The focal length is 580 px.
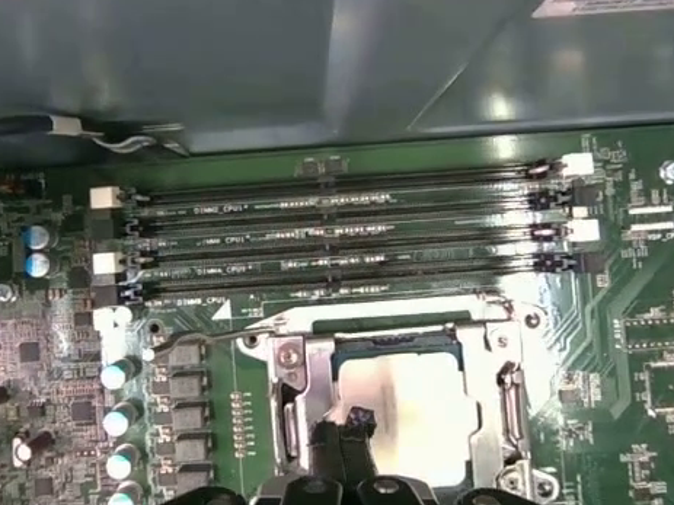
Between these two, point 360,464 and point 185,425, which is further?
point 185,425

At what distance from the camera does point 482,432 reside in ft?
0.639

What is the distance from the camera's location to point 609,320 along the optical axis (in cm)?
20.4

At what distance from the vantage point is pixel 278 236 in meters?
0.197

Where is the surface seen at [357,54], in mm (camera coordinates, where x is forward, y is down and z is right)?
(112, -39, 4)

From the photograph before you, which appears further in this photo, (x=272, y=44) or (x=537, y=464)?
(x=537, y=464)

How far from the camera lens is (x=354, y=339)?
19.7cm

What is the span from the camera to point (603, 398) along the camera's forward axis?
0.671 feet

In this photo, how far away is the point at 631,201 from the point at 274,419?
0.143m

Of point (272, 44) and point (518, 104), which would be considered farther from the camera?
point (518, 104)

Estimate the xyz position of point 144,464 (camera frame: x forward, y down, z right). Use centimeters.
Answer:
(19.7, 7.3, -6.6)

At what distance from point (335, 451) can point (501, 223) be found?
0.097 metres

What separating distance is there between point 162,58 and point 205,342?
11.1 cm

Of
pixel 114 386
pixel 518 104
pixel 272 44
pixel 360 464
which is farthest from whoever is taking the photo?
pixel 114 386

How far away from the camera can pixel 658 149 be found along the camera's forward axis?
0.204m

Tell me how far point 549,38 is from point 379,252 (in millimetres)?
102

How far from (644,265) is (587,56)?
0.357 ft

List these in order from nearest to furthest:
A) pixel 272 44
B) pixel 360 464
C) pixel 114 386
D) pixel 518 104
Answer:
pixel 272 44
pixel 360 464
pixel 518 104
pixel 114 386

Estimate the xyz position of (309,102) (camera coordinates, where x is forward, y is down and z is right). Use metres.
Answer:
(0.148, -0.039, -0.007)

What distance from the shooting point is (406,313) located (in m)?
0.199

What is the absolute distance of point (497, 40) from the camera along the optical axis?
10.7 cm

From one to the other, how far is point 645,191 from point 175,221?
16.3cm

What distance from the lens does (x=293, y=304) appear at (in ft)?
0.648
